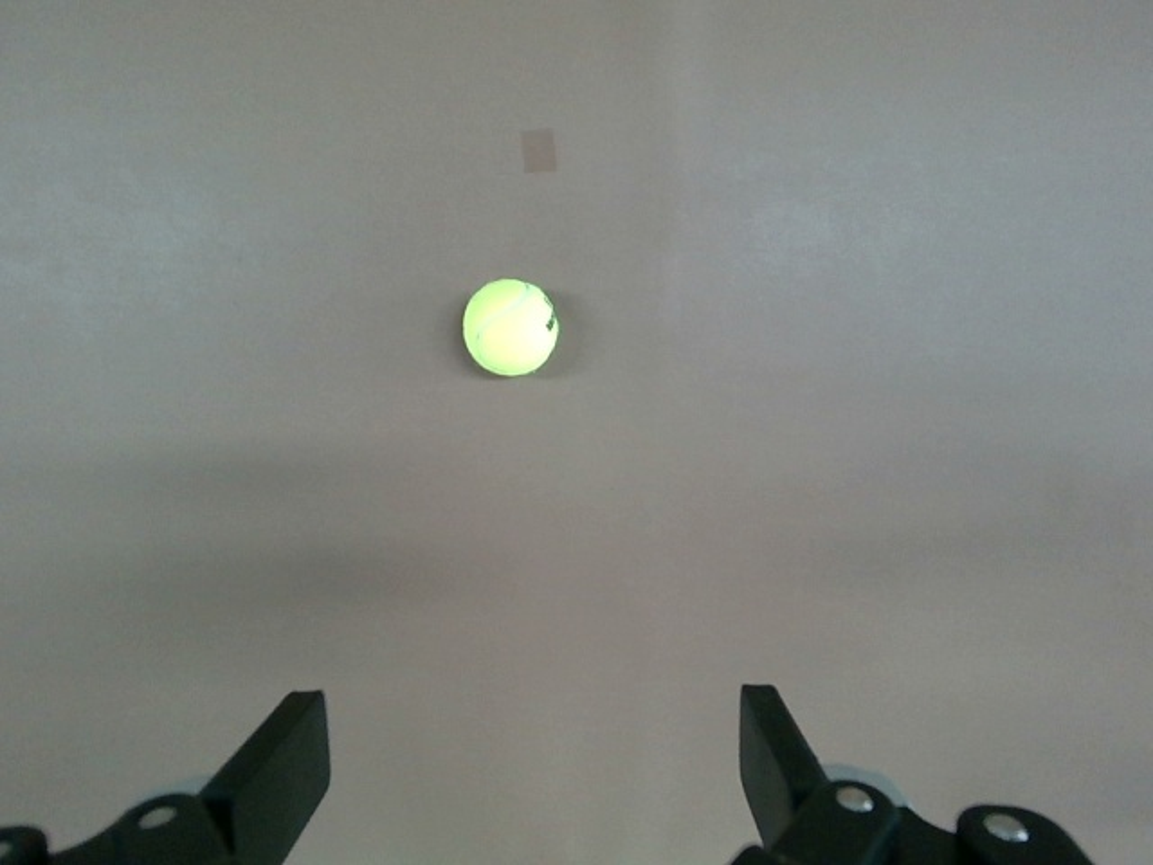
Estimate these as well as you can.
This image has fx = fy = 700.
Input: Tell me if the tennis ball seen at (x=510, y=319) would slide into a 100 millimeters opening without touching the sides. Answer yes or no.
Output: yes
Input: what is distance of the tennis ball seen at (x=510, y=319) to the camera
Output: 474 millimeters
